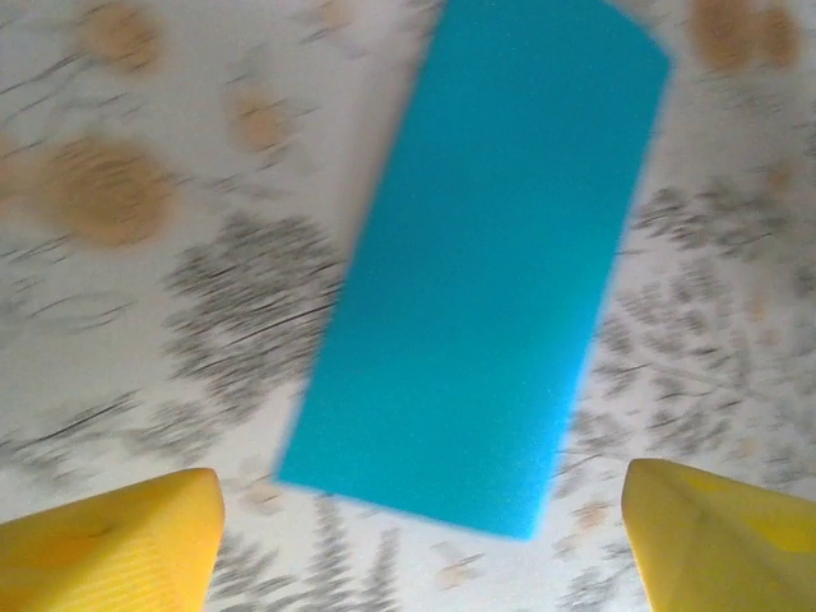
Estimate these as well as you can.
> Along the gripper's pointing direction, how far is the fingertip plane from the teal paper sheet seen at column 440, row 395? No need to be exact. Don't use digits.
Sixty-seven millimetres.
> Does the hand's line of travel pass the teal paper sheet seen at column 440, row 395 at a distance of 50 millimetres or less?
Yes.
